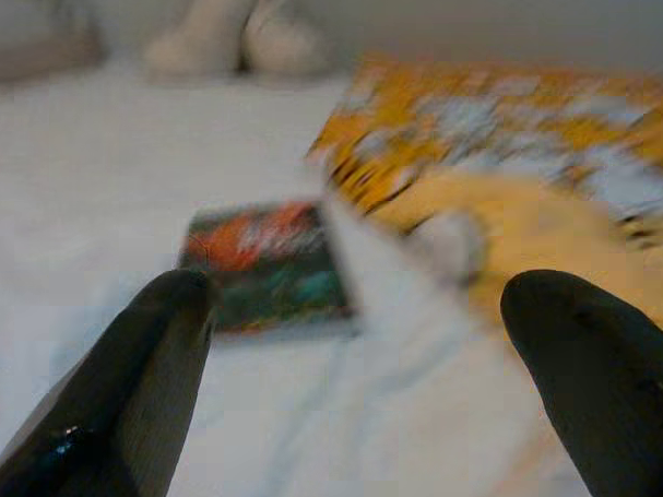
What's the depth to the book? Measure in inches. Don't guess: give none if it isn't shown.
15.2 in.

